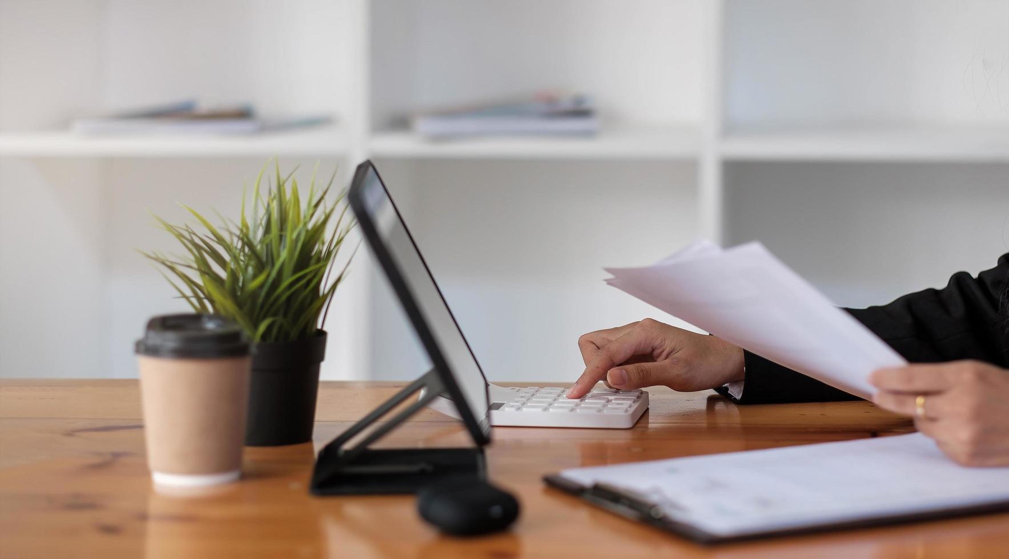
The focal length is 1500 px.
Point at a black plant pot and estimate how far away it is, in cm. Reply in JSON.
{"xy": [284, 391], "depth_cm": 124.0}
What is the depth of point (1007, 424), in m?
1.11
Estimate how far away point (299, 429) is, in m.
1.25
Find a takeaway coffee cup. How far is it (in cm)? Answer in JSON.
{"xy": [193, 399], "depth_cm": 107.6}
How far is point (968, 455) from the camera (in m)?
1.11
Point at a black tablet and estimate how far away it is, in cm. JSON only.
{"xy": [421, 300], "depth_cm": 109.5}
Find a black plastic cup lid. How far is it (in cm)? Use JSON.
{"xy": [193, 337], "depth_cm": 106.5}
